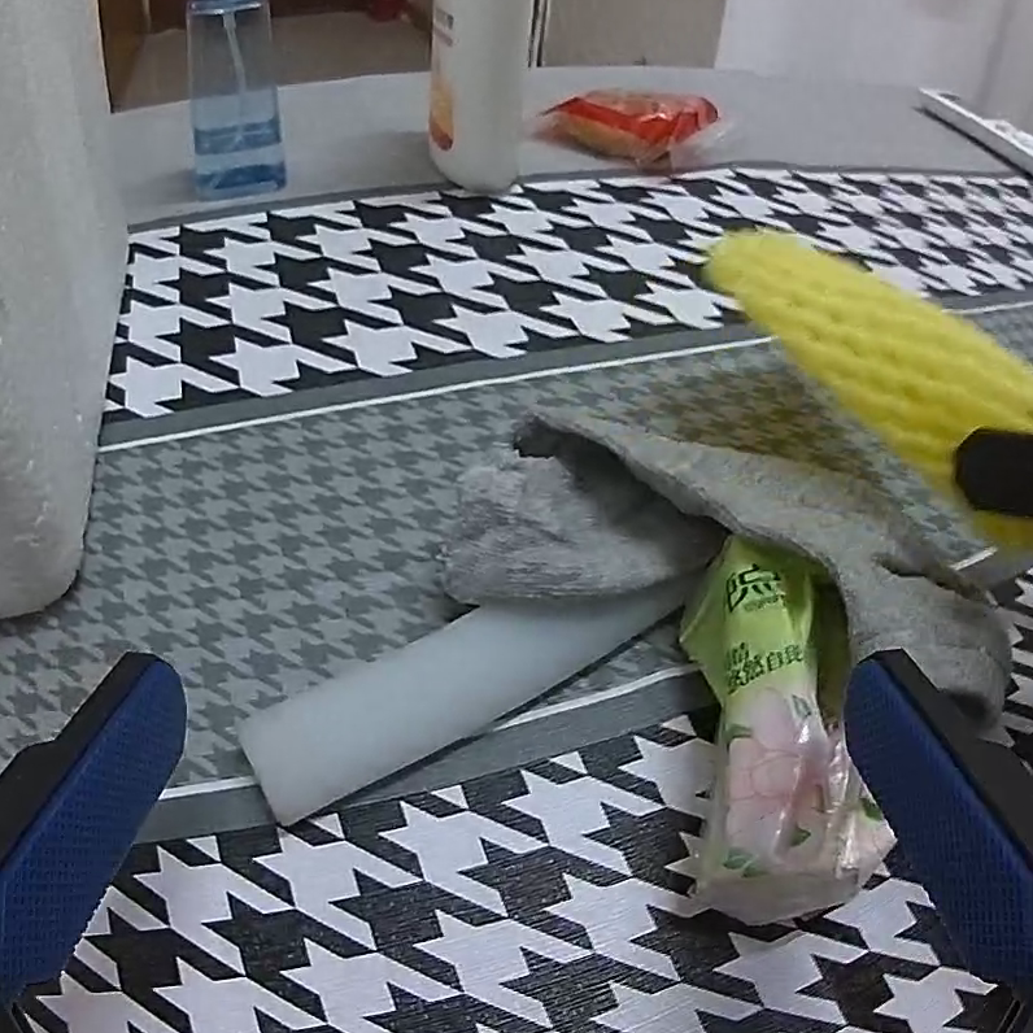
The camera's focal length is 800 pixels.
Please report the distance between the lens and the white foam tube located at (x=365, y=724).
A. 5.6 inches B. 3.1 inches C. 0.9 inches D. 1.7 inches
A
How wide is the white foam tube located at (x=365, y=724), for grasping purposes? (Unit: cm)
2.1 centimeters
